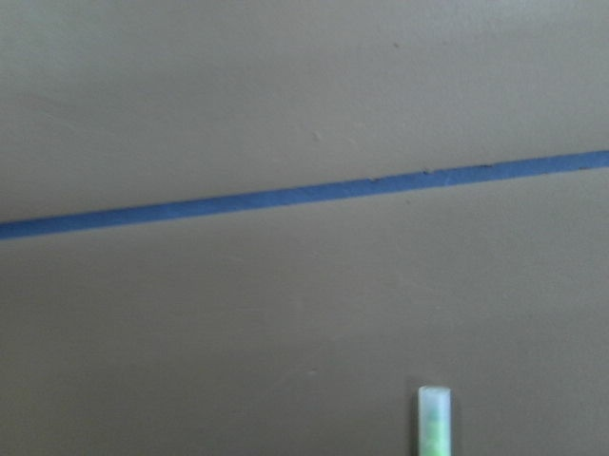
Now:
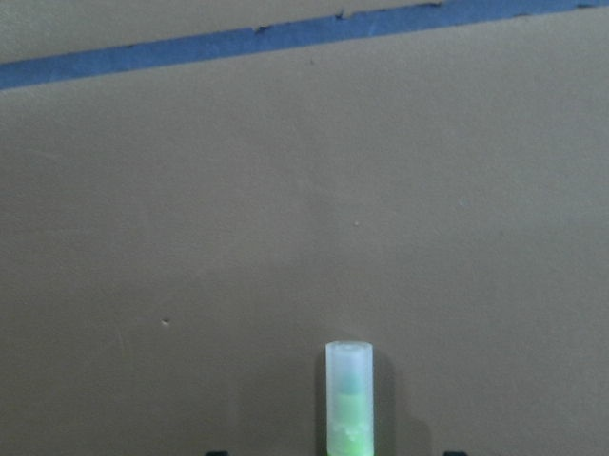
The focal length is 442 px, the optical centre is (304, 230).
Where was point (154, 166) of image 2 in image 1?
[305, 267]
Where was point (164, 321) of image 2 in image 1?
[311, 369]
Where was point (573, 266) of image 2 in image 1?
[577, 338]
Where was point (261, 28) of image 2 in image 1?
[375, 179]
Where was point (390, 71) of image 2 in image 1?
[458, 209]
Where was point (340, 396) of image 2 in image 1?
[429, 423]
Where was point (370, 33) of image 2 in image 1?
[445, 184]
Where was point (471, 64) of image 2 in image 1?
[511, 205]
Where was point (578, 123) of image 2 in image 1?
[580, 244]
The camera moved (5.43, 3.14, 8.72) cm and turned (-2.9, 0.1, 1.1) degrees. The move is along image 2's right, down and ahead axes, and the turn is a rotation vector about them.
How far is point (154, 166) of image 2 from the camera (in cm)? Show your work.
Match in image 1: (305, 267)
Lens distortion: small
With the camera's turn undone = (305, 267) rotated by (2.9, -0.1, -1.1) degrees = (305, 245)
Disparity in x = 305 - 154 = 151 px
Pixels from centre = 305 - 304 = 1 px
Depth = (focal length * move right - pixels from centre * move ahead) / disparity = (442 * 5.43 - 1 * 8.72) / 151 = (2400.06 - 8.72) / 151 = 2391.34 / 151 = 15.8 cm
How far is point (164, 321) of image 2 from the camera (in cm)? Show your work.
Match in image 1: (311, 369)
Lens distortion: small
With the camera's turn undone = (311, 369) rotated by (2.9, -0.1, -1.1) degrees = (313, 345)
Disparity in x = 313 - 164 = 149 px
Pixels from centre = 313 - 304 = 9 px
Depth = (focal length * move right - pixels from centre * move ahead) / disparity = (442 * 5.43 - 9 * 8.72) / 149 = (2400.06 - 78.48) / 149 = 2321.58 / 149 = 15.6 cm
